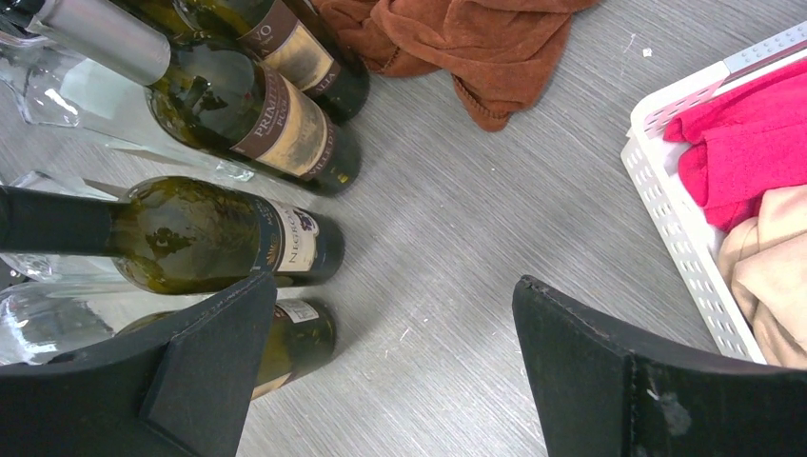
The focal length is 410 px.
[request] The basket @ <693, 238> — left of the gripper or not? (Y/N)
[reply] N
[request] How far to the left or right of where the gripper is pointing is the orange cloth @ <494, 40>?
[reply] The sideways correction needed to align the end effector with the orange cloth @ <494, 40> is 8.9 centimeters to the right.
[request] my fingertips and the wine bottle @ <298, 349>: how far apart?
[reply] Measured from the fingertips, the wine bottle @ <298, 349> is 21.3 centimeters away.
[request] How far in front of the end effector tip, along its axis, is the orange cloth @ <494, 40>?
[reply] Only counting the approach direction, the orange cloth @ <494, 40> is forward of the fingertip plane by 28.1 centimeters.
[request] Determine the axial distance between the fingertips and the basket @ <693, 238>.
[reply] The approach depth from the fingertips to the basket @ <693, 238> is about 8.3 centimeters.
